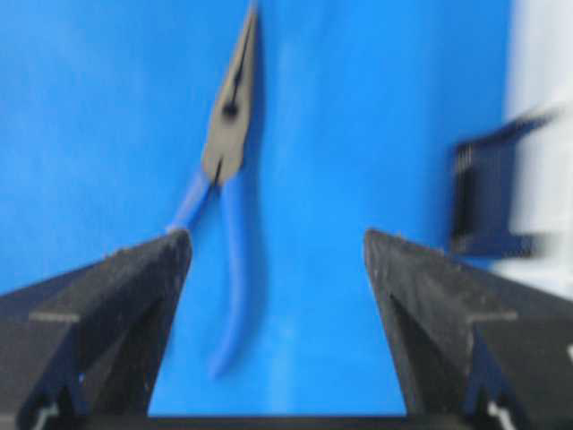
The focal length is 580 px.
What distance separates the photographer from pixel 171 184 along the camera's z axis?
9.72 inches

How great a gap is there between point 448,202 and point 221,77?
0.108m

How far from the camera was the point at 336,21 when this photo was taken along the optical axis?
24.5cm

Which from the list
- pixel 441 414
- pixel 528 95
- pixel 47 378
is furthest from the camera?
pixel 528 95

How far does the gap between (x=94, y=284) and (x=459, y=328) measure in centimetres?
6.4

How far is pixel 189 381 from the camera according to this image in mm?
243

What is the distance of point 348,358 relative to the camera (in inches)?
9.37

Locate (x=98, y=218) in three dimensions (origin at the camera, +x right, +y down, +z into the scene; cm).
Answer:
(-7.9, -0.2, 24.9)

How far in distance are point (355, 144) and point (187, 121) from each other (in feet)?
0.236

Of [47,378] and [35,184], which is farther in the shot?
[35,184]

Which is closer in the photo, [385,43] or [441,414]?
[441,414]

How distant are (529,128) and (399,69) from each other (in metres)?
0.057

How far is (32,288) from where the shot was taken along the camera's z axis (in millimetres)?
102

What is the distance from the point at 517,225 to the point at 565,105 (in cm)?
5.2

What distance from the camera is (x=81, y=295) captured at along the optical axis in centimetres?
10.0

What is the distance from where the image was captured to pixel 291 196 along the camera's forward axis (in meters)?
0.242

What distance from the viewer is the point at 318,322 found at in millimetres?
239

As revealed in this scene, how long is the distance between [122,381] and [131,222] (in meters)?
0.136

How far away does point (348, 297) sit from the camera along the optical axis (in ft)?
0.783

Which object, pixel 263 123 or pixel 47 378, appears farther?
pixel 263 123

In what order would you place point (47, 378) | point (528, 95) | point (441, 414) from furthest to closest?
point (528, 95) → point (441, 414) → point (47, 378)

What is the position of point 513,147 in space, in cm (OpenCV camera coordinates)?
(9.2, -3.0, 23.3)

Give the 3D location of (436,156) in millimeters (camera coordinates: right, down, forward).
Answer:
(63, -28, 239)
